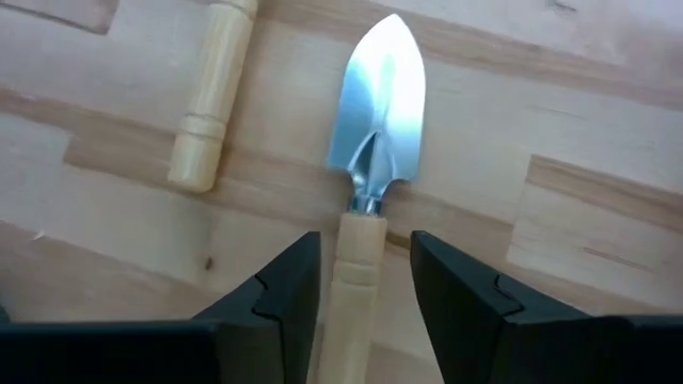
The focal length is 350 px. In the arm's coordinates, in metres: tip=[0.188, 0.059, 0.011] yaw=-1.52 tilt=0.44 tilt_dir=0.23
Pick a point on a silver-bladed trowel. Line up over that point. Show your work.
Silver-bladed trowel: at (378, 126)
Spot straight below the gripper: (372, 243)
Error right in the image ≈ 0.002 m
Error up in the image ≈ 0.043 m
Image right, in the arm's axes = (cos(yaw), sin(yaw)) = (cos(-1.52), sin(-1.52)) = (0.051, -0.999)
Image up, in the arm's axes = (-sin(yaw), cos(yaw)) = (0.999, 0.051)
Move = error right * image right + error up * image up = 0.002 * (0.051, -0.999) + 0.043 * (0.999, 0.051) = (0.043, 0.000) m
New position = tip + move = (0.188, 0.059) + (0.043, 0.000) = (0.231, 0.059) m
Distance to move = sqrt(0.043^2 + 0.000^2) = 0.043 m
Lined up before moving (within 0.02 m)? 0.043 >= 0.02, so no
